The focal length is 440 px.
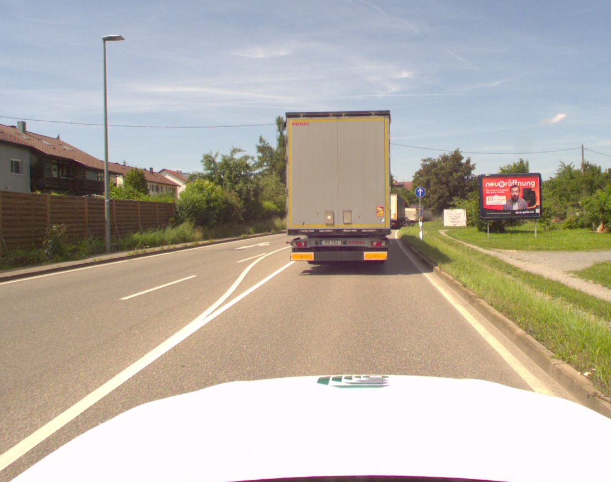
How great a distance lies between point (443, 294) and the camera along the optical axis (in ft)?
25.9

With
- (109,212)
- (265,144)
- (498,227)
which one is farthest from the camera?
(265,144)

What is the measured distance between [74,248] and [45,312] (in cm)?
928

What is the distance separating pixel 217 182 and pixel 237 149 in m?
3.44

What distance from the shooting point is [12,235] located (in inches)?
522

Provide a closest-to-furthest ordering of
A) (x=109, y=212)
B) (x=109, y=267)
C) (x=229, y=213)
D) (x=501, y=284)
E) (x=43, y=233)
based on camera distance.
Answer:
(x=501, y=284)
(x=109, y=267)
(x=43, y=233)
(x=109, y=212)
(x=229, y=213)

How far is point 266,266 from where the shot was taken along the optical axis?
1309cm

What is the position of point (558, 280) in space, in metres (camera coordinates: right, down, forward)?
(6.40, 0.97, 10.60)

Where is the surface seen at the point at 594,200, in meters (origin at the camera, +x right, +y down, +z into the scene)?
(20.09, -2.77, 28.53)

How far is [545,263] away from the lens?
49.8 feet

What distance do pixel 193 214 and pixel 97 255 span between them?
8.44 metres

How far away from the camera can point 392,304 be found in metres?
7.25

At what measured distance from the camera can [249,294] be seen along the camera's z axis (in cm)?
849

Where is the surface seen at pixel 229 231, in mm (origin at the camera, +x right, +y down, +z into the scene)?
(-4684, -645, 28769)

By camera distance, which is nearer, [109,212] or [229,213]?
[109,212]

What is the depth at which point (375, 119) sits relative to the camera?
408 inches

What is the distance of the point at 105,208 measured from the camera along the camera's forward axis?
17.1m

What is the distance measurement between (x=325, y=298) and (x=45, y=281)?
273 inches

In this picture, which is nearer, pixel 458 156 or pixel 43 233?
pixel 43 233

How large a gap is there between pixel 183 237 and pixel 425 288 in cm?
1608

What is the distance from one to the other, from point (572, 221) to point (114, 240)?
33.5 meters

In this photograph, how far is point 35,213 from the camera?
14234mm
